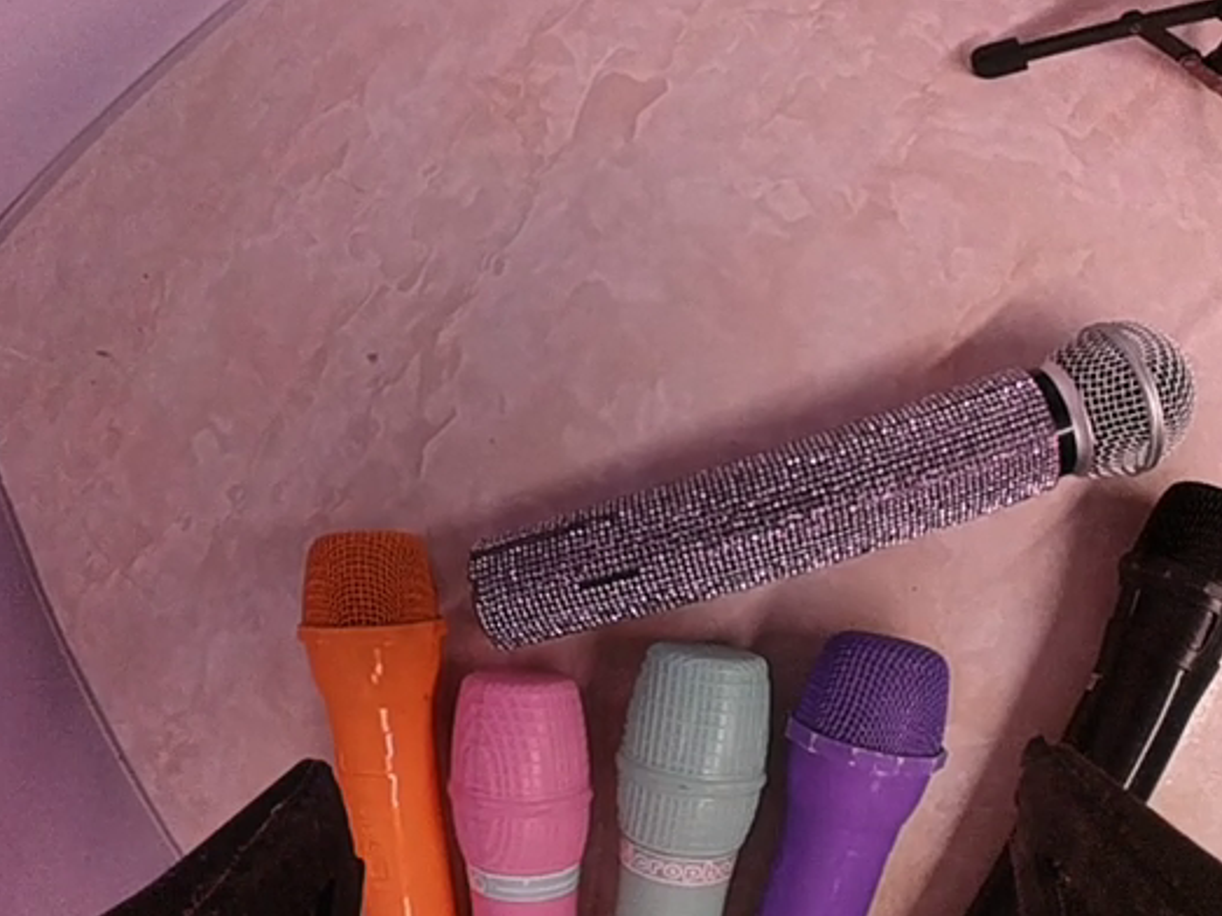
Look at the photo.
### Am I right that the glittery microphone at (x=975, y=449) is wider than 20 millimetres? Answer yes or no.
Yes

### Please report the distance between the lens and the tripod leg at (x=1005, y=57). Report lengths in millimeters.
In this image, the depth of the tripod leg at (x=1005, y=57) is roughly 291 millimetres.

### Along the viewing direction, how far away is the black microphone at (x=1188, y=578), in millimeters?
Looking through the camera, the black microphone at (x=1188, y=578) is about 210 millimetres away.

